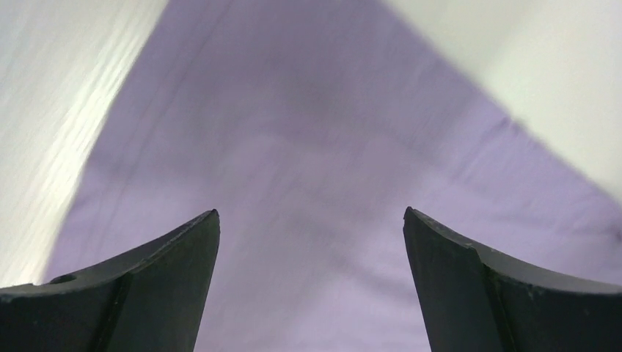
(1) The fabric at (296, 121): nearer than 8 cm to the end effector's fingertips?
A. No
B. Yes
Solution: B
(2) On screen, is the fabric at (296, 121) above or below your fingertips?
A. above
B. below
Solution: A
